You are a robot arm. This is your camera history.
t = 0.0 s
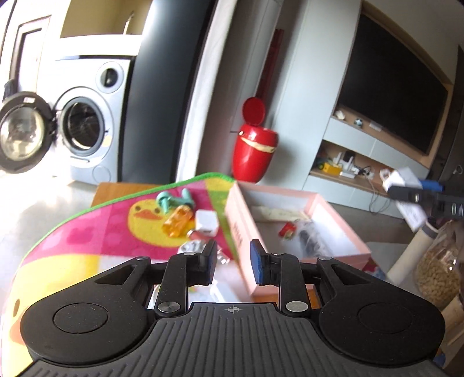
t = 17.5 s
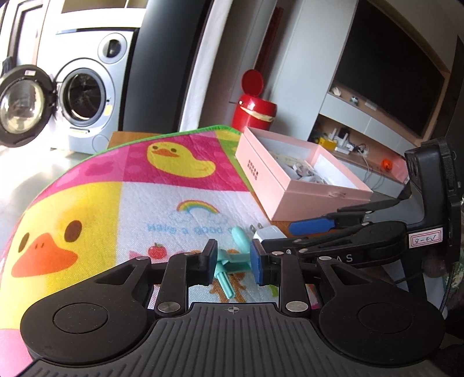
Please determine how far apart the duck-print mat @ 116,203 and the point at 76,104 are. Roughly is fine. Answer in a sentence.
The straight-line distance between the duck-print mat @ 116,203 and the point at 76,104 is 137 centimeters.
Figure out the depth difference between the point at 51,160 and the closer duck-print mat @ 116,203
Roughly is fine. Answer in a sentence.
The difference in camera distance, the point at 51,160 minus the duck-print mat @ 116,203, is 84 centimeters.
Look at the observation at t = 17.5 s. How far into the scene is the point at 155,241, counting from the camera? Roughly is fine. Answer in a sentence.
Relative to the camera, the point at 155,241 sits at a depth of 21 centimeters.
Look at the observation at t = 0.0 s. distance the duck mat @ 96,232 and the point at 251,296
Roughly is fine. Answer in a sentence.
distance from the duck mat @ 96,232 to the point at 251,296 is roughly 23 centimeters
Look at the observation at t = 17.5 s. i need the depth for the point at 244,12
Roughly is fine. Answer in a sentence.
The point at 244,12 lies at roughly 104 centimeters from the camera.
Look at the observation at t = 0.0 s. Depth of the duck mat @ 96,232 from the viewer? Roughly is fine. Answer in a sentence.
Relative to the camera, the duck mat @ 96,232 sits at a depth of 27 centimeters.
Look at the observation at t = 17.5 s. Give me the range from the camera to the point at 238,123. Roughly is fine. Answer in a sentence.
Relative to the camera, the point at 238,123 sits at a depth of 132 centimeters.
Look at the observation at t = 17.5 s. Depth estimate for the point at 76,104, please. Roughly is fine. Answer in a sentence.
The depth at the point at 76,104 is 108 centimeters.
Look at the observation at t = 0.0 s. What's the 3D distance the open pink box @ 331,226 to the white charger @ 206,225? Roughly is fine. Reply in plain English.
Straight-line distance, the open pink box @ 331,226 to the white charger @ 206,225: 25 centimeters.
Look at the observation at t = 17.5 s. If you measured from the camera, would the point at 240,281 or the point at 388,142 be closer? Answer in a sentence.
Comparing the point at 240,281 with the point at 388,142, the nearer to the camera is the point at 240,281.
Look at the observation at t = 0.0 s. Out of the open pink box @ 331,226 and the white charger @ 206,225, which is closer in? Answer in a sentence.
The nearer to the camera, of the open pink box @ 331,226 and the white charger @ 206,225, is the white charger.
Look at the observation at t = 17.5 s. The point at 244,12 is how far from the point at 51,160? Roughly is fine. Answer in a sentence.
The estimated distance from the point at 244,12 to the point at 51,160 is 160 centimeters.
